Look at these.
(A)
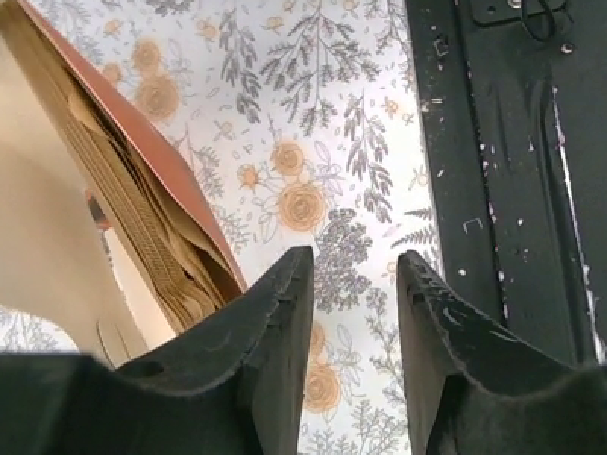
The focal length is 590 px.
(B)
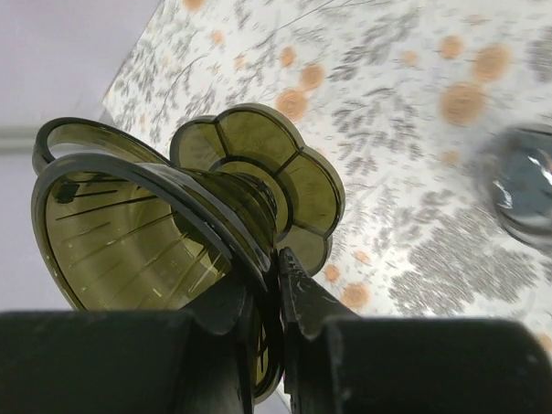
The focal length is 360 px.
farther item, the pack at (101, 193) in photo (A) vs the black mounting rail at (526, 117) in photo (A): The black mounting rail
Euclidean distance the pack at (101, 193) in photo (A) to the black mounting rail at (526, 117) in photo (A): 33.3 cm
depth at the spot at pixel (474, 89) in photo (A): 44.4 cm
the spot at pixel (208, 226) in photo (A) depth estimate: 21.0 cm
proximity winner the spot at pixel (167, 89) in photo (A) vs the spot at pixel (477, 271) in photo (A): The spot at pixel (477, 271) in photo (A)
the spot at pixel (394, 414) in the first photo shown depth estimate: 46.8 cm
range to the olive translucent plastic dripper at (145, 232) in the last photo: 16.6 cm
